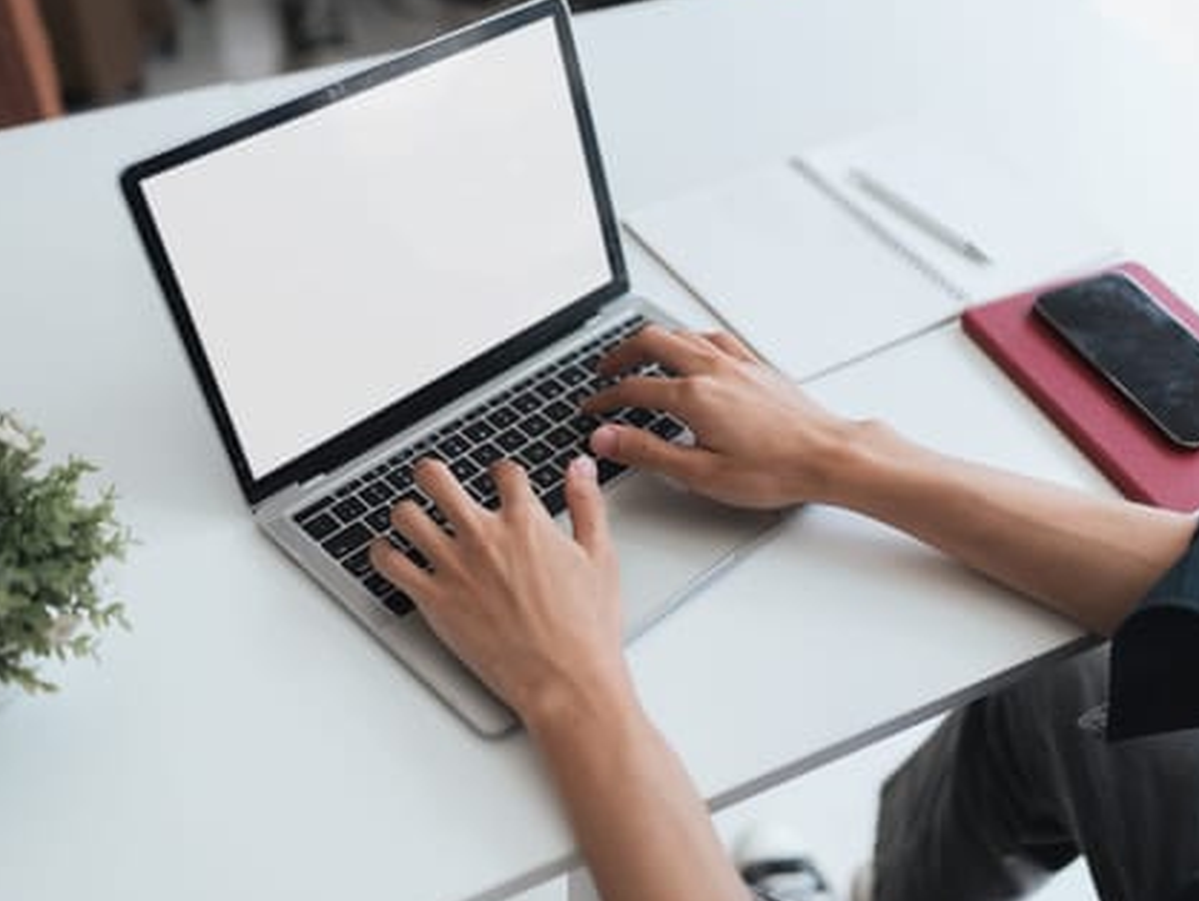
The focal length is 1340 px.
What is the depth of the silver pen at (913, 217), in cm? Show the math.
Opposite edges: (850, 172), (989, 263)
Real size parallel to the image plane ≈ 13.3 cm
Size in pixels = √((989 - 850)² + (263 - 172)²) = 166 px
Depth = focal length × real size / size in pixels = 1340 × 13.3 / 166 = 107.4 cm
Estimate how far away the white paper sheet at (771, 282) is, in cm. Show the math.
Opposite edges: (625, 221), (960, 308)
Real size parallel to the image plane ≈ 26.2 cm
Size in pixels = √((960 - 625)² + (308 - 221)²) = 346 px
Depth = focal length × real size / size in pixels = 1340 × 26.2 / 346 = 101.5 cm
